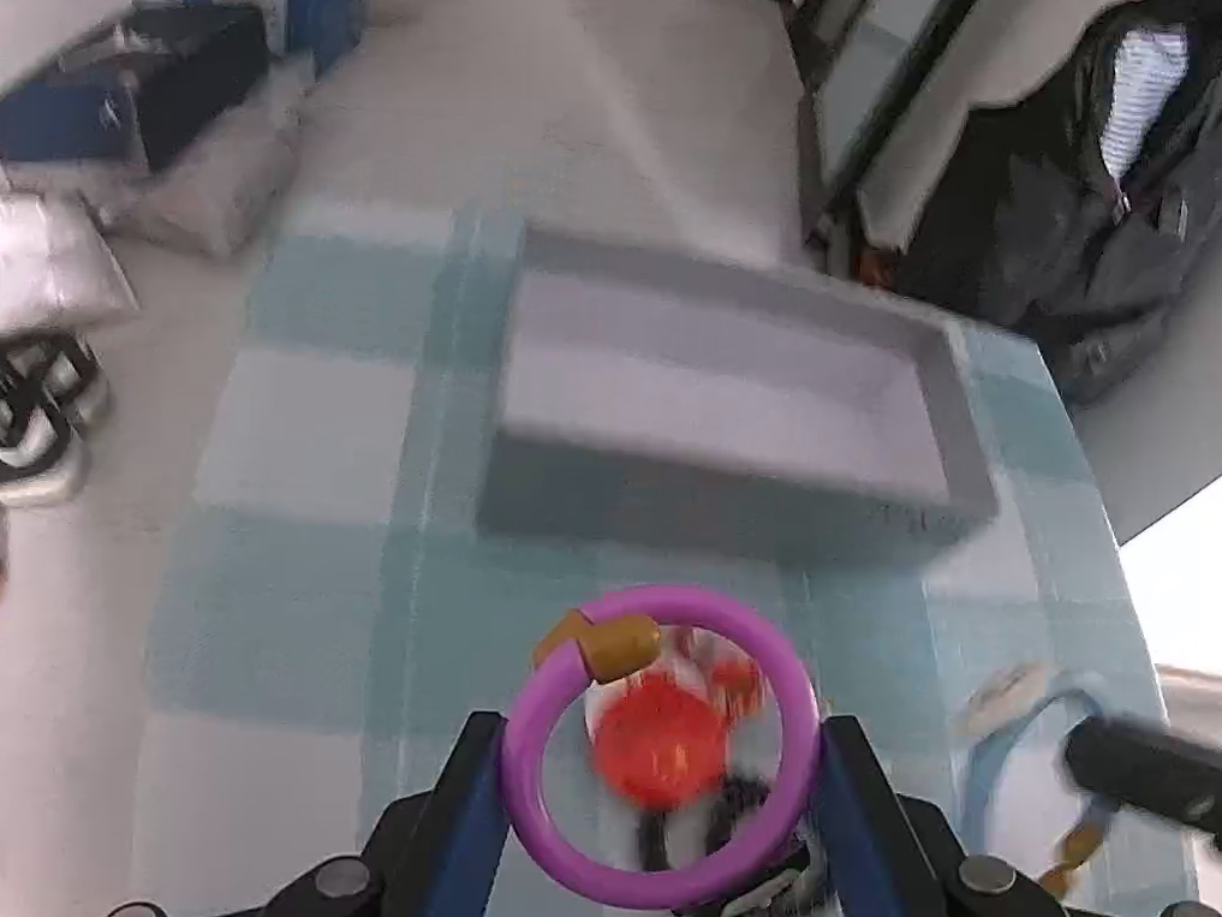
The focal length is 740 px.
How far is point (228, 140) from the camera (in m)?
0.713
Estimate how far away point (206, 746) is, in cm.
18.7
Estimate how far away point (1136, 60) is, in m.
0.327
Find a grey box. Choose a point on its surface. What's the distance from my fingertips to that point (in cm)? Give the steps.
Where the fingertips would meet: pixel (658, 748), depth ≈ 13.1 cm
Grey box: pixel (677, 399), depth ≈ 30.2 cm
Forward = object depth - fingertip depth = 30.2 - 13.1 = 17.1 cm
Right of the fingertips ≈ 0.7 cm
Down from the fingertips ≈ -9.9 cm
Total distance = √(forward² + right² + down²) = √(17.1² + 0.7² + (-9.9)²) = 19.8 cm
